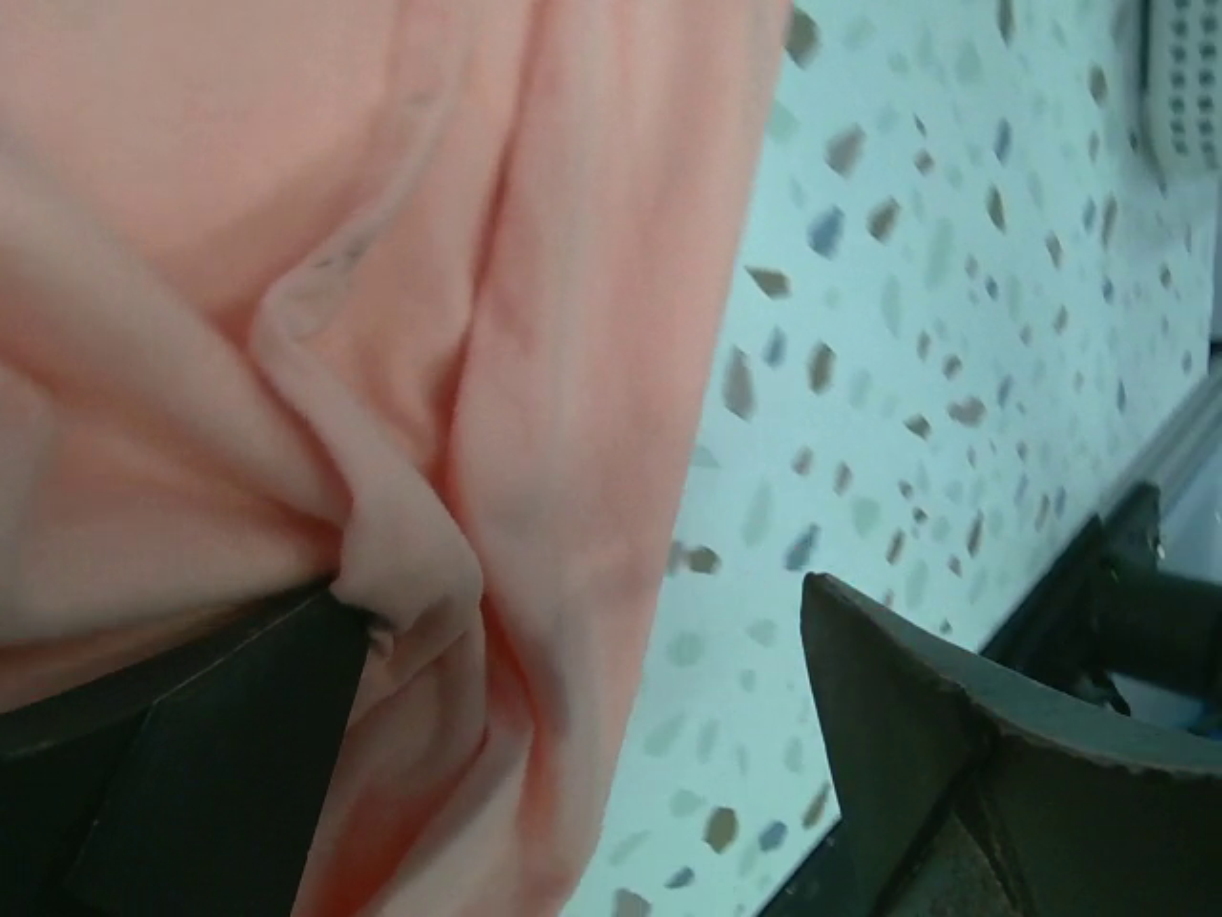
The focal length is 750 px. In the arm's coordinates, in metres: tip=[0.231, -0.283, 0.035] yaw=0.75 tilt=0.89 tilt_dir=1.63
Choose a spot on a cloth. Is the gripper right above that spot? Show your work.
Cloth: at (367, 276)
Spot straight below the gripper: (526, 560)
Offset right in the image ≈ -0.028 m
Offset up in the image ≈ 0.061 m
Image right, in the arm's axes = (cos(yaw), sin(yaw)) = (cos(0.75), sin(0.75)) = (0.732, 0.682)
Image up, in the arm's axes = (-sin(yaw), cos(yaw)) = (-0.682, 0.732)
Move = offset right × image right + offset up × image up = -0.028 × (0.732, 0.682) + 0.061 × (-0.682, 0.732) = (-0.062, 0.026) m
New position = tip + move = (0.231, -0.283) + (-0.062, 0.026) = (0.169, -0.257) m
Length of the move = √((-0.062)² + 0.026²) = 0.067 m
Lined up (within 0.02 m)? 0.067 ≥ 0.02, so no
